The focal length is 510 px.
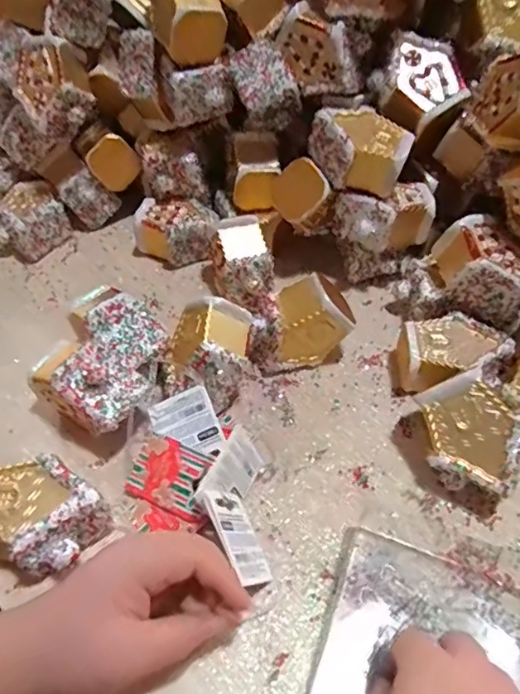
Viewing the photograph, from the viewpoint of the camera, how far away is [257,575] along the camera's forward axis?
300 millimetres

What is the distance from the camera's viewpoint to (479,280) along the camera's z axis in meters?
0.397

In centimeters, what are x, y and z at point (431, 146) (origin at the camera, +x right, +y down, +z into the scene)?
(15.9, -18.6, 47.0)

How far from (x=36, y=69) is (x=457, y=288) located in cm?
42.5

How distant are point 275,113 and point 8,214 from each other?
28.2 centimetres

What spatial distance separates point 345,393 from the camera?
41.4 cm

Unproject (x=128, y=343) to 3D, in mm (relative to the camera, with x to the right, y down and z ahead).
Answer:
(-99, -3, 382)

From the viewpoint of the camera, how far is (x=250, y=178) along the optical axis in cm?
47.7

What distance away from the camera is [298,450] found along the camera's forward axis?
1.242 ft

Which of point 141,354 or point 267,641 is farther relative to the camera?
point 141,354

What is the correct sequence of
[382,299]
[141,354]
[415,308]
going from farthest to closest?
1. [382,299]
2. [415,308]
3. [141,354]

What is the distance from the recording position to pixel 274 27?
457 mm

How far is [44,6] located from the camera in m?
0.512

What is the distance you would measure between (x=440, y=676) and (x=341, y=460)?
159 millimetres

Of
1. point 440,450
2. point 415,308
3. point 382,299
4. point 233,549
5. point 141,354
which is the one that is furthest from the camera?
point 382,299

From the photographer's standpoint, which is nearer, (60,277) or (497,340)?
(497,340)

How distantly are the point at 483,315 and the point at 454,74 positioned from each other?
0.203 metres

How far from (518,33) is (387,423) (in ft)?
1.067

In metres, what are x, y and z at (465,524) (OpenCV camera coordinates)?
(0.139, 0.120, 0.343)

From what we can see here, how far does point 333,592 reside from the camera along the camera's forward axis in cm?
31.4

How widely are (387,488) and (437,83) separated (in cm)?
33.0

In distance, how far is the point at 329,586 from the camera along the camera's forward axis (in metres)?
0.316

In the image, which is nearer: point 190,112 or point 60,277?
point 190,112
